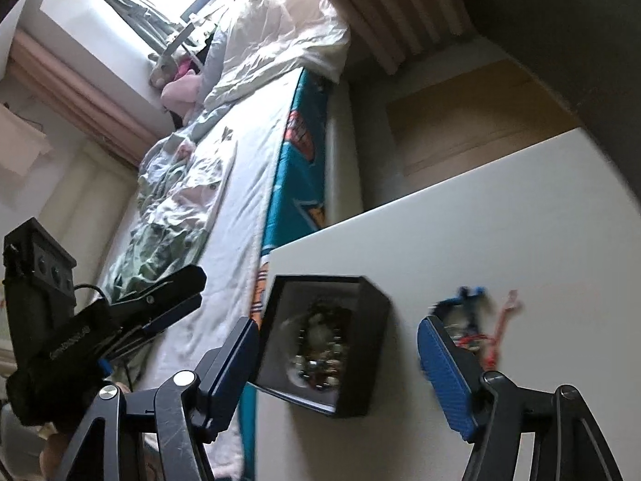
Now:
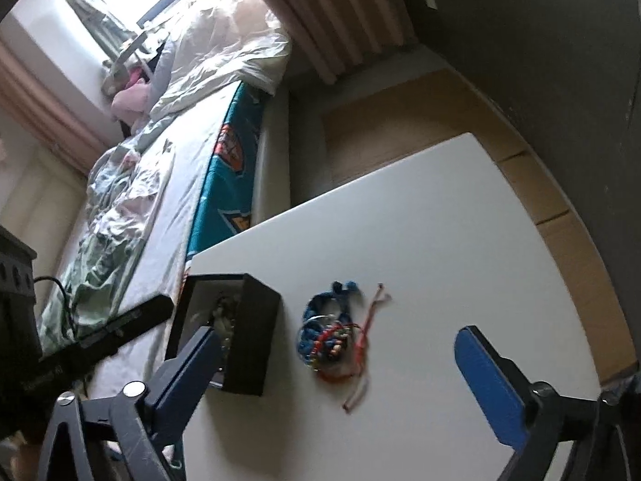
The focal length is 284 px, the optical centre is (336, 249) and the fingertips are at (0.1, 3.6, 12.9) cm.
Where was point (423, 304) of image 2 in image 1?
[557, 313]
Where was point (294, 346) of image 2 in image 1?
[410, 359]
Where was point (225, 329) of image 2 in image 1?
[324, 338]
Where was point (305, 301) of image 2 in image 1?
[424, 308]
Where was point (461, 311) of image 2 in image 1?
[594, 321]
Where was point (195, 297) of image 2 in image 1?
[286, 300]
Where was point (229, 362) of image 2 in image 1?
[343, 380]
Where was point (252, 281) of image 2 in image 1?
[367, 286]
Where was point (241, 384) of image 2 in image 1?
[350, 406]
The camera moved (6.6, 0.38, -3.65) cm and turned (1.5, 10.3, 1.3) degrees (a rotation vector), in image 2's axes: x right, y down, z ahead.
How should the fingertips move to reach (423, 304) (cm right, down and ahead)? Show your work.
Match in image 1: (557, 313)
Lens distortion: too large to triangulate
Estimated depth ≈ 23.1 cm
Right of the camera ≈ 7.5 cm
Down from the camera ≈ 4.7 cm
Offset = (right, down, depth) - fingertips = (7.5, 4.7, 23.1) - (0.1, 3.6, 12.9) = (7.4, 1.1, 10.2) cm
Would closing now pinch that exact spot? no
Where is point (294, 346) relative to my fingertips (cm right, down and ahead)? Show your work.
Match in image 1: (410, 359)
Lens distortion: too large to triangulate
Estimated depth ≈ 26.7 cm
Right of the camera ≈ -4.1 cm
Down from the camera ≈ 9.5 cm
Offset = (right, down, depth) - fingertips = (-4.1, 9.5, 26.7) - (0.1, 3.6, 12.9) = (-4.2, 5.9, 13.8) cm
Would closing now pinch that exact spot? no
